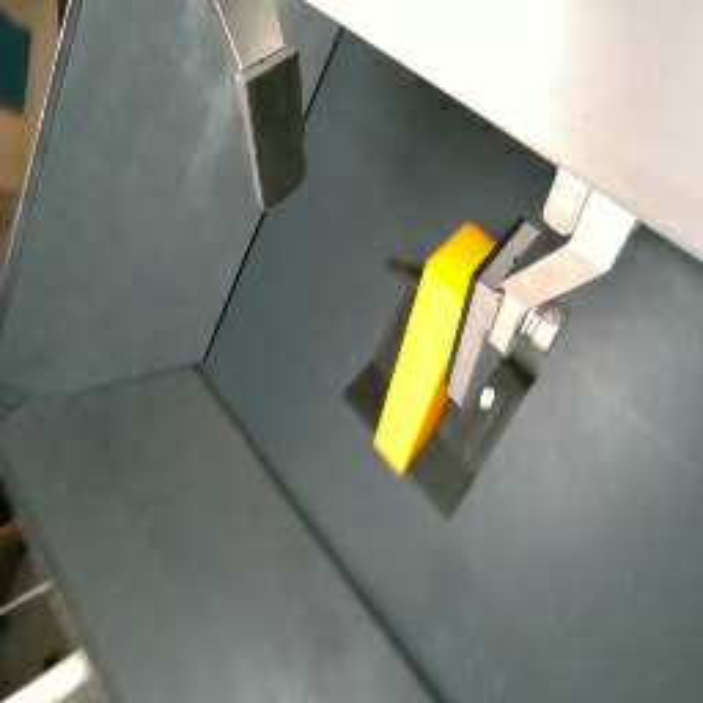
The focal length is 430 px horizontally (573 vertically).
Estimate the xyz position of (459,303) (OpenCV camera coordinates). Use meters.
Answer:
(0.064, -0.020, 0.236)

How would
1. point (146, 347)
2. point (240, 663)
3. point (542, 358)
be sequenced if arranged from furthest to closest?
1. point (146, 347)
2. point (240, 663)
3. point (542, 358)

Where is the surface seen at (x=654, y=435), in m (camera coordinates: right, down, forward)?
(0.224, 0.045, 0.305)

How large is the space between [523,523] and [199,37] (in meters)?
0.430

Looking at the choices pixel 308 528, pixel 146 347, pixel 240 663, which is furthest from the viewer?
pixel 146 347

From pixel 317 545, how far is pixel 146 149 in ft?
1.119

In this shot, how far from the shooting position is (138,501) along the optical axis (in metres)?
0.449

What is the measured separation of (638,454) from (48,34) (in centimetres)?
254.2

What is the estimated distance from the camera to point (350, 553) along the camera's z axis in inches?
16.88

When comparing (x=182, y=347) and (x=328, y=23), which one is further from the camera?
(x=182, y=347)

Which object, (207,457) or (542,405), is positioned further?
(207,457)

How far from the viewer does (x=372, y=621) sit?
0.407 m

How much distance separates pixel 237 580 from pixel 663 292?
40.4cm

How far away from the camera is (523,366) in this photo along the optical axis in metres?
0.345

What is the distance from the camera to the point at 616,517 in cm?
31.8

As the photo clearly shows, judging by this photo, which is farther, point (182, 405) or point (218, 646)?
point (182, 405)

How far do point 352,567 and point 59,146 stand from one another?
421mm

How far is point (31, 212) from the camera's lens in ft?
1.401

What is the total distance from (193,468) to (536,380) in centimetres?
35.0

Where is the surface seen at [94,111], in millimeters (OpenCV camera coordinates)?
(-236, -171, 402)

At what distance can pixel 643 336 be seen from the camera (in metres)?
0.307

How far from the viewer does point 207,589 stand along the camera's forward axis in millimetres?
415

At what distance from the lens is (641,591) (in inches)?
12.31
